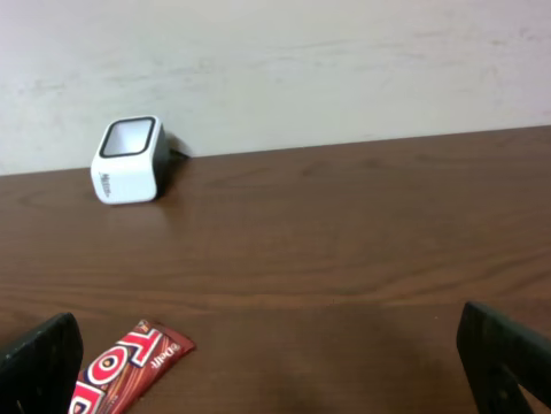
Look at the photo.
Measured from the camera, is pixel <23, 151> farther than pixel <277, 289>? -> Yes
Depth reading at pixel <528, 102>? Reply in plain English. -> Pixel <528, 102> is at a depth of 53.3 cm.
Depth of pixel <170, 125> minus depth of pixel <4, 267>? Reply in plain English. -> The depth of pixel <170, 125> minus the depth of pixel <4, 267> comes out to 16.5 cm.
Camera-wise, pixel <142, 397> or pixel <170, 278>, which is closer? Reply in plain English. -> The nearer to the camera, of pixel <142, 397> and pixel <170, 278>, is pixel <142, 397>.
